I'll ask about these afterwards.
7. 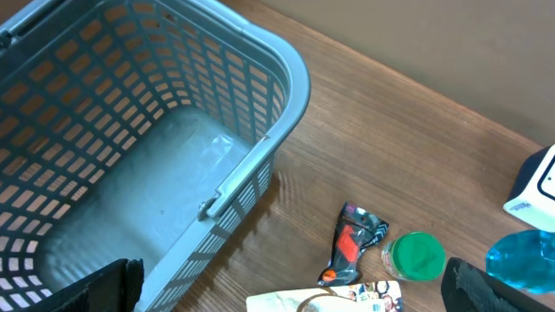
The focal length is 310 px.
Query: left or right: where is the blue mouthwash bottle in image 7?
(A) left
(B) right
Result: (B) right
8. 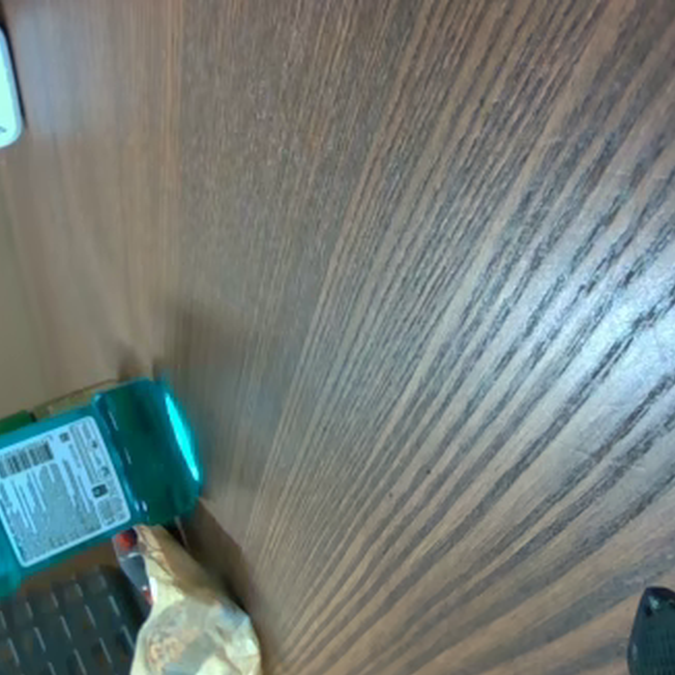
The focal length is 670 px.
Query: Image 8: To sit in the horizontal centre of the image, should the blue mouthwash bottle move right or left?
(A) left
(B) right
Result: (B) right
